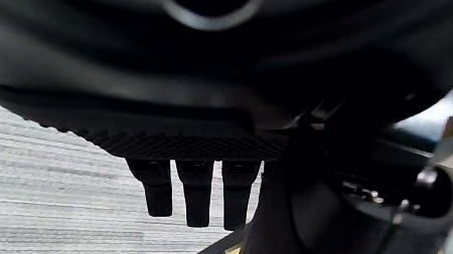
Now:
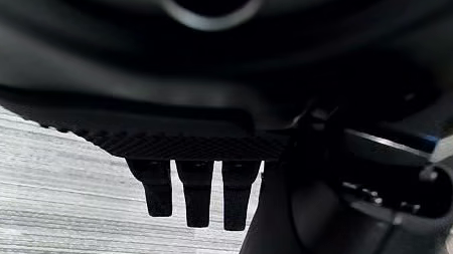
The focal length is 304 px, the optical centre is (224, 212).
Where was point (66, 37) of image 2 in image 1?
on the gripper
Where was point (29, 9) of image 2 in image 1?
on the gripper
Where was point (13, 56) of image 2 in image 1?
on the gripper
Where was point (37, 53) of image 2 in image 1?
on the gripper
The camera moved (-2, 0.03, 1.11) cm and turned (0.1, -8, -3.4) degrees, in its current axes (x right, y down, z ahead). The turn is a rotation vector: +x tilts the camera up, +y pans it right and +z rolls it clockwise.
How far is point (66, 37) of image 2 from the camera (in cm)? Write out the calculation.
Same point in image 1: it moves with the camera, so can't triangulate
Estimated depth ≈ 4.4 cm
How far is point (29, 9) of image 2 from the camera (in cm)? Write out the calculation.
Same point in image 1: it moves with the camera, so can't triangulate
Estimated depth ≈ 4.1 cm
